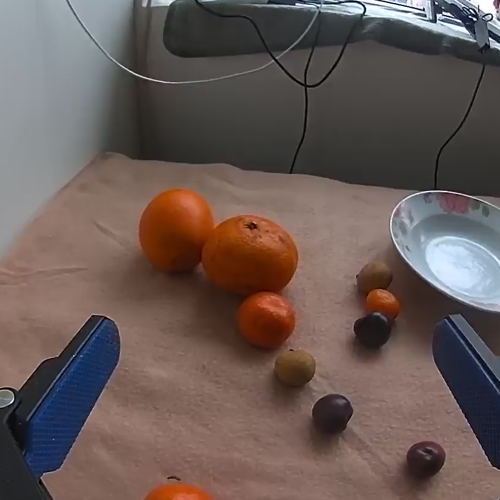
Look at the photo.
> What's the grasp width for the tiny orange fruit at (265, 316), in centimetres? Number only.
3.9
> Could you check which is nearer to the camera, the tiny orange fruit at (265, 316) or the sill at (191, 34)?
tiny orange fruit
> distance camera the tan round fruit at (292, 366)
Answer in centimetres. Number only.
21.7
